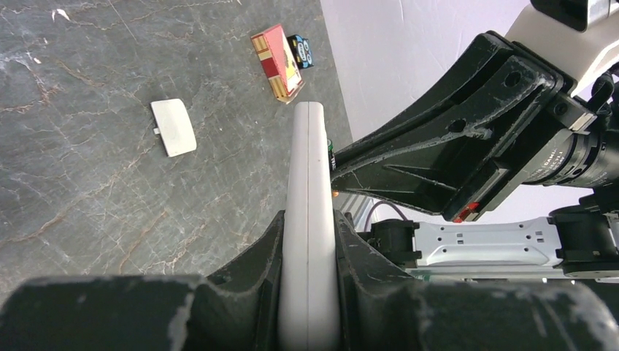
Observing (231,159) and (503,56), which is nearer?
(503,56)

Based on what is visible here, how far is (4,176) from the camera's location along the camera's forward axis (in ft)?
0.578

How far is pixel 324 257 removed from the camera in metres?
0.091

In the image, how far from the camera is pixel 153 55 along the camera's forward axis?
0.277 m

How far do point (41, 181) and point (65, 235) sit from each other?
1.41 inches

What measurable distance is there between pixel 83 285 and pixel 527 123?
0.189m

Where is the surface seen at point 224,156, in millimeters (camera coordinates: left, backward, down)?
(99, -346, -21)

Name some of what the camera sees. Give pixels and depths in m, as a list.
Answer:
- blue toy [301,50]: 0.522 m
- red box [277,62]: 0.439 m

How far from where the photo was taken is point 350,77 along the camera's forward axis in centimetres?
75.9

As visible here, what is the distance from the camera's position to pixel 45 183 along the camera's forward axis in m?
0.193

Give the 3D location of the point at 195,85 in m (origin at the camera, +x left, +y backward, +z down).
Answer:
(0.121, -0.320, -0.092)

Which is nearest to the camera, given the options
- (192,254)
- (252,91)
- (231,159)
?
(192,254)

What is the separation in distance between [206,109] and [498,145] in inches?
10.65

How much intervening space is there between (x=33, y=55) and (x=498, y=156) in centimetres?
28.6

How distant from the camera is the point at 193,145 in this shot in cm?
29.9

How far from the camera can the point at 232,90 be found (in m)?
0.374

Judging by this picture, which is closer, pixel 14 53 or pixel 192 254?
pixel 14 53

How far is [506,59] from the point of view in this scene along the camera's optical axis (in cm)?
16.6
